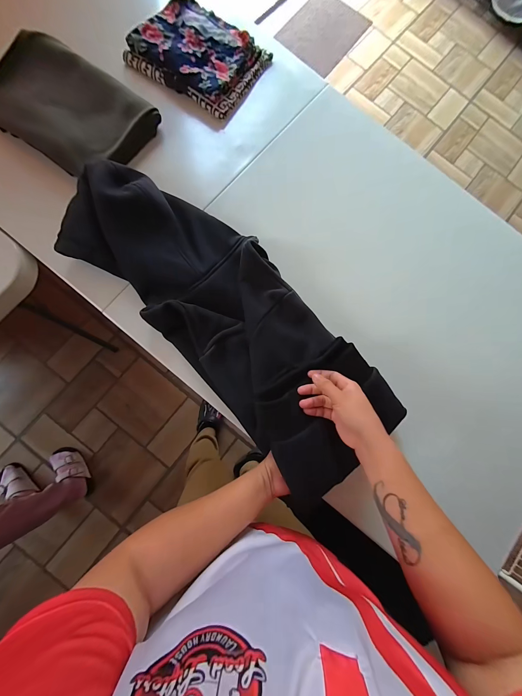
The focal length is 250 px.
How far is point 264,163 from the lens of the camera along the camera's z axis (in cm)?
61.6

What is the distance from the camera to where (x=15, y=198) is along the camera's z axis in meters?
0.467

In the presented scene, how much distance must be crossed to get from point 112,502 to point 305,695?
1.223 metres

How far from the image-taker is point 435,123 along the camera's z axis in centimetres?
150.9

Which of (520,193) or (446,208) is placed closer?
(446,208)

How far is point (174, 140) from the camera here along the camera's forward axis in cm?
55.5

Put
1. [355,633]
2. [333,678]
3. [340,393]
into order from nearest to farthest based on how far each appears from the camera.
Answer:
1. [333,678]
2. [355,633]
3. [340,393]

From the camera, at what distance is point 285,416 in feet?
1.282

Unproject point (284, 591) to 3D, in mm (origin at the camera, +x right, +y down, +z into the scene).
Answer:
(21, 219, 226)

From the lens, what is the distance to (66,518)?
1.033 m

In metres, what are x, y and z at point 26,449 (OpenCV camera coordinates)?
(-1.006, 0.433, 1.082)

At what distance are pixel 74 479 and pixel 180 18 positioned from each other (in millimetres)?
1485

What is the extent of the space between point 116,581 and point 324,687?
200mm

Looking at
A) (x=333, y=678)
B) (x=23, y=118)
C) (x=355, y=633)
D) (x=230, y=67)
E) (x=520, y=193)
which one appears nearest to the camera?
(x=333, y=678)

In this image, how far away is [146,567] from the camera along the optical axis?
261mm

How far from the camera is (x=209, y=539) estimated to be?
0.313 metres

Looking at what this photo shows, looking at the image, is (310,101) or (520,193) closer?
(310,101)

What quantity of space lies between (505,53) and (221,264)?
8.579 feet

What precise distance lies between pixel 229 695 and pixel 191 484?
627 mm

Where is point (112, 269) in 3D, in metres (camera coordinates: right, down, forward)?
(-0.274, -0.144, 0.465)

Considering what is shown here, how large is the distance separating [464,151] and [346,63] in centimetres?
88.4

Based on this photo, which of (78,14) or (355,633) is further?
(78,14)

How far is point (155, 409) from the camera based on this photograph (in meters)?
1.147
